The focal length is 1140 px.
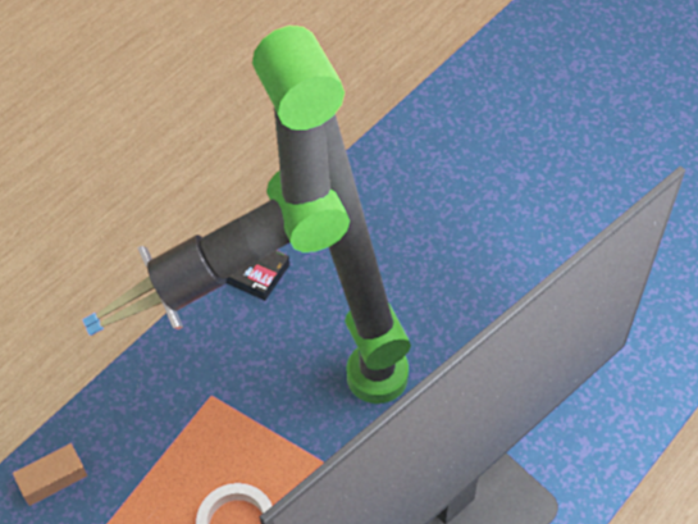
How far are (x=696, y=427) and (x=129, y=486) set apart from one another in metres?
1.504

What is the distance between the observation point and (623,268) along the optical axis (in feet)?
4.272

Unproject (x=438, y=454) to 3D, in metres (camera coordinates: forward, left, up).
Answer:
(1.249, -0.099, -0.211)

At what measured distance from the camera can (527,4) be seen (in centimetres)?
209.3

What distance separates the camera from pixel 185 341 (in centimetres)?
168.9

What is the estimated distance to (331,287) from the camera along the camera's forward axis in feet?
5.707

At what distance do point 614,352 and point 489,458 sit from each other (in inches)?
9.53

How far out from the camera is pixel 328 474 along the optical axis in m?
1.050

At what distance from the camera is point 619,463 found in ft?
5.119

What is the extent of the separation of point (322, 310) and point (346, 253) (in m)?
0.401

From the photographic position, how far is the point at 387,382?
1601 millimetres

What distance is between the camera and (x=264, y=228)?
1.213 meters

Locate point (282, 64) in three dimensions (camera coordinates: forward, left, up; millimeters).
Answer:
(1075, 62, 185)

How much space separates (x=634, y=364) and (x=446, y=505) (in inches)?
16.21
